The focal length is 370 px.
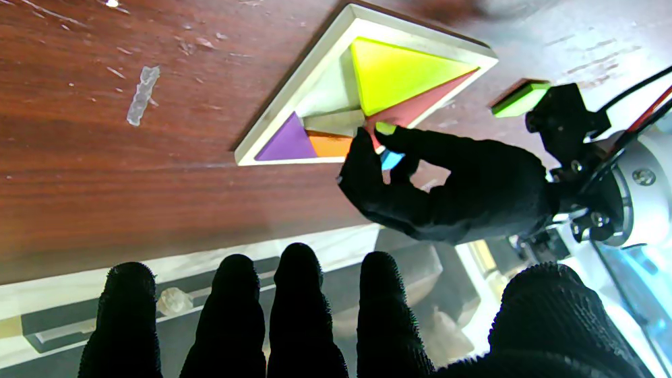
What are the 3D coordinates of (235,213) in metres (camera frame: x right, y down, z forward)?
(-0.127, 0.030, 0.454)

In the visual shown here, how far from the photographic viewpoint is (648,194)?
0.778 feet

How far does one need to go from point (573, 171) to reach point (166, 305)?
511 mm

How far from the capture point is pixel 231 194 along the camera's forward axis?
0.39m

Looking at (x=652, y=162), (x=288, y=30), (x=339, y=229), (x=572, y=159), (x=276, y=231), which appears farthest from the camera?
(x=339, y=229)

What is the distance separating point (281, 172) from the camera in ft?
1.26

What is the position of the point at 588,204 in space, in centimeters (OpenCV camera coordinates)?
(16.5, 1.0, 25.8)

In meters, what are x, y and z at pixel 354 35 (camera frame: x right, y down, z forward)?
(0.010, -0.089, 0.211)

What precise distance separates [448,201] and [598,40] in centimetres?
24.7

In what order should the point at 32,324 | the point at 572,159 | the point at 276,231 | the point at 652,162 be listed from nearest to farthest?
the point at 652,162, the point at 572,159, the point at 32,324, the point at 276,231

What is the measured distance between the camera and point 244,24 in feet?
0.60

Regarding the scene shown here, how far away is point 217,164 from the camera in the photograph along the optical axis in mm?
316

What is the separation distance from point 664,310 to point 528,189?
2.02 meters

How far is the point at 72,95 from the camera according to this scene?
182 mm

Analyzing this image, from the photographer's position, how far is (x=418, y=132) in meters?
0.27

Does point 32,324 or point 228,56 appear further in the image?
point 32,324

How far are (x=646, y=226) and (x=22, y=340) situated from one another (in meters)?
0.59

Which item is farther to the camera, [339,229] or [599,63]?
[339,229]

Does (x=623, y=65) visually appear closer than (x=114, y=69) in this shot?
No

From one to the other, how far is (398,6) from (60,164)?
0.24 m

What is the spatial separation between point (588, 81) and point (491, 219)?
0.32 meters

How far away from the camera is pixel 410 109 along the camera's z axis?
1.103 ft

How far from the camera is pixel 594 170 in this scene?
250 millimetres
